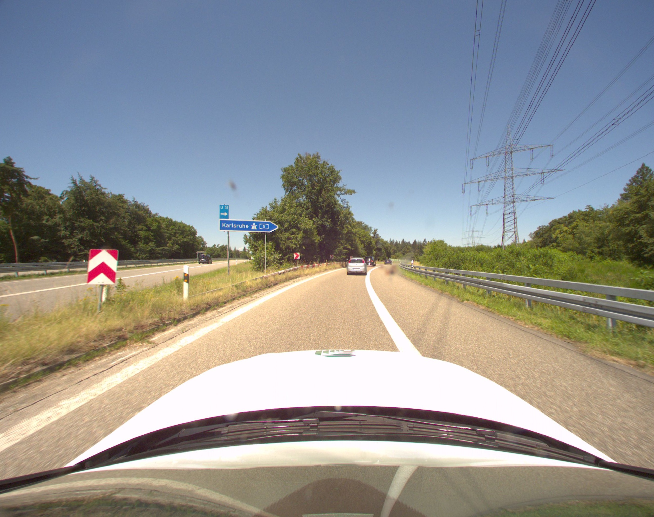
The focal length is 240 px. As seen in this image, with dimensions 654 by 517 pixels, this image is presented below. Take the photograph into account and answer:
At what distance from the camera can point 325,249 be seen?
118 feet

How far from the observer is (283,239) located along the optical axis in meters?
24.5

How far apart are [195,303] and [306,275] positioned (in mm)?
12322

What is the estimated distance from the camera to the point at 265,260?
2056 centimetres

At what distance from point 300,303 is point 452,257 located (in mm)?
19878

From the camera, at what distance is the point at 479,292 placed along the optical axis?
896cm

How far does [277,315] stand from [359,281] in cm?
931

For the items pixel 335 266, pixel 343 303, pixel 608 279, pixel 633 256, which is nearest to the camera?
pixel 343 303

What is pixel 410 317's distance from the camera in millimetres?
6069

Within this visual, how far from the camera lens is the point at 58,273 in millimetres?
16732

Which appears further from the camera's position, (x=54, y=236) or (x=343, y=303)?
(x=54, y=236)

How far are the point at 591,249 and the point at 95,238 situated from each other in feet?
366

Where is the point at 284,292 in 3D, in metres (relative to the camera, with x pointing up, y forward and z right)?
(-1.41, 9.95, -1.90)

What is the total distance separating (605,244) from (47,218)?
117 m

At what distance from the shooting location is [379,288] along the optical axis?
11.3 metres

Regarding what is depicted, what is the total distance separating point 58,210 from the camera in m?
55.5

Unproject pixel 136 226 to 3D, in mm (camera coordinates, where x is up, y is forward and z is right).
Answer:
(9238, 75806, -60584)

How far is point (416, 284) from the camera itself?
13438 millimetres

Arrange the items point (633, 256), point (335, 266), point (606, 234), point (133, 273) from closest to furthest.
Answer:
point (133, 273), point (335, 266), point (633, 256), point (606, 234)

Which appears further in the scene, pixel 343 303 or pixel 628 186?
pixel 628 186

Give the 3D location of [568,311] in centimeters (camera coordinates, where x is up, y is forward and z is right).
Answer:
(-121, 552, 535)

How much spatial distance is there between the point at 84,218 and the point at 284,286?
68.4 m

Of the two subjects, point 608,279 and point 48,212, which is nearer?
point 608,279
